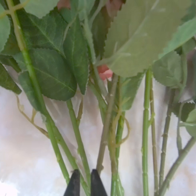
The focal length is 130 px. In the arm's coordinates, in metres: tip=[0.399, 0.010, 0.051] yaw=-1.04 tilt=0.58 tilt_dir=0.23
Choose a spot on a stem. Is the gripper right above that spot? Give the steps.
Stem: at (78, 134)
Where the gripper would land: (78, 158)
Error right in the image: about -0.001 m
Error up in the image: about 0.022 m
Image right, in the arm's axes = (cos(yaw), sin(yaw)) = (cos(-1.04), sin(-1.04)) = (0.506, -0.862)
Image up, in the arm's axes = (-sin(yaw), cos(yaw)) = (0.862, 0.506)
Move = error right * image right + error up * image up = -0.001 * (0.506, -0.862) + 0.022 * (0.862, 0.506) = (0.018, 0.012) m
Goal = tip + move = (0.399, 0.010) + (0.018, 0.012) = (0.417, 0.022) m
Length of the move = sqrt(0.018^2 + 0.012^2) = 0.022 m
Lined up (within 0.02 m)? 0.022 >= 0.02, so no
